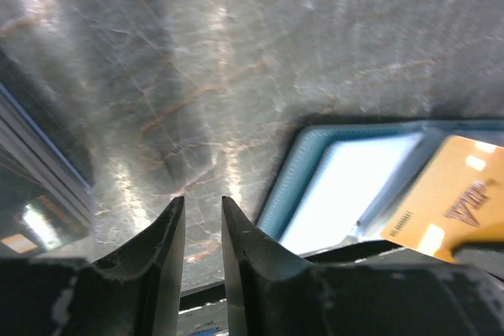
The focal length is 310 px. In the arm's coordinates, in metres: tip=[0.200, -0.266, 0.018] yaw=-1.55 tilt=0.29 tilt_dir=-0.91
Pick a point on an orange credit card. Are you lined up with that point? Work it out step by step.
Orange credit card: pixel (448, 214)
Going straight down, the gripper lands at: (197, 186)
Error right in the picture ≈ 0.138 m
Error up in the picture ≈ -0.023 m
Picture right, in the arm's axes = (cos(yaw), sin(yaw)) = (cos(-1.55), sin(-1.55)) = (0.021, -1.000)
Picture up, in the arm's axes = (-sin(yaw), cos(yaw)) = (1.000, 0.021)
Move = error right * picture right + error up * picture up = 0.138 * (0.021, -1.000) + (-0.023) * (1.000, 0.021) = (-0.020, -0.138) m
New position = tip + move = (0.200, -0.266) + (-0.020, -0.138) = (0.180, -0.404) m
Distance to move = sqrt((-0.020)^2 + (-0.138)^2) = 0.139 m
Lined up (within 0.02 m)? 0.139 >= 0.02, so no
